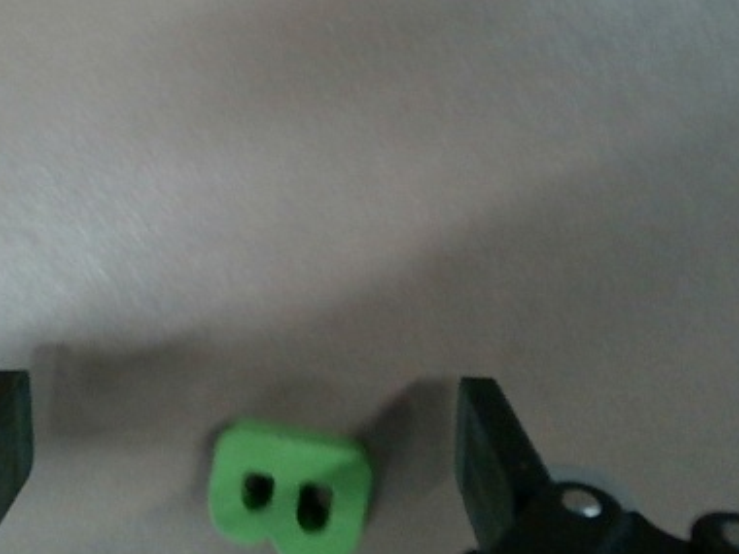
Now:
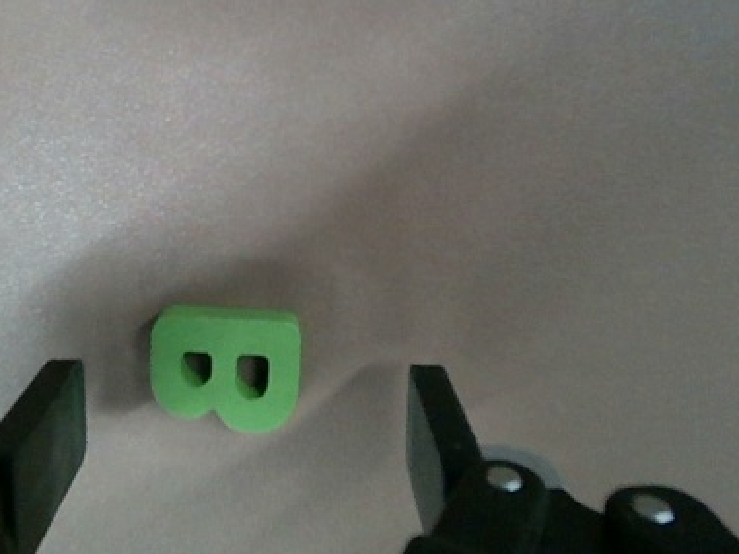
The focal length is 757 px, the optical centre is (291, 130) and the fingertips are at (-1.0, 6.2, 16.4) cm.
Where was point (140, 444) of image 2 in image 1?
out of view
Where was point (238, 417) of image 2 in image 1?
[295, 549]
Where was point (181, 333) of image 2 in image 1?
[244, 451]
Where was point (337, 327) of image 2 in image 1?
[406, 461]
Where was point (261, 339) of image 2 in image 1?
[326, 465]
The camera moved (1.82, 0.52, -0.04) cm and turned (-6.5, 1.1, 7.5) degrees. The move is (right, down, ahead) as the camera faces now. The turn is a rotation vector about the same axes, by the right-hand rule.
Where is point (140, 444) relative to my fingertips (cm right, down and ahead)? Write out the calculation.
In image 1: out of view, so can't triangulate
Estimated depth ≈ 16.5 cm
Right of the camera = (x - centre x) * depth / focal length = (140 - 291) * 16.5 / 757 = -3.3 cm
Down from the camera = (y - centre y) * depth / focal length = (444 - 130) * 16.5 / 757 = 6.8 cm
From the fingertips = (right, down, depth) - fingertips = (-3.3, 6.8, 16.5) - (-1.0, 6.2, 16.4) = (-2.3, 0.6, 0.1) cm
Between the fingers? maybe
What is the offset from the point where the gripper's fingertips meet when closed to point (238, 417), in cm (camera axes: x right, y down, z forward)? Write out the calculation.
In image 1: (295, 549)
Lens distortion: small
Without the rotation = (295, 549) rotated by (6.5, -1.1, -7.5) degrees = (327, 440)
Shift in x = 327 - 238 = 89 px
Pixels from centre = 327 - 291 = 36 px
Depth = (focal length * move right - pixels from centre * move ahead) / shift = (757 * 1.82 - 36 * (-0.04)) / 89 = (1377.74 - (-1.44)) / 89 = 1379.18 / 89 = 15.5 cm
Right of the camera = (x - centre x) * depth / focal length = (238 - 291) * 15.5 / 757 = -1.1 cm
Down from the camera = (y - centre y) * depth / focal length = (417 - 130) * 15.5 / 757 = 5.9 cm
From the fingertips = (right, down, depth) - fingertips = (-1.1, 5.9, 15.5) - (-1.0, 6.2, 16.4) = (-0.1, -0.3, -0.9) cm
Between the fingers? yes
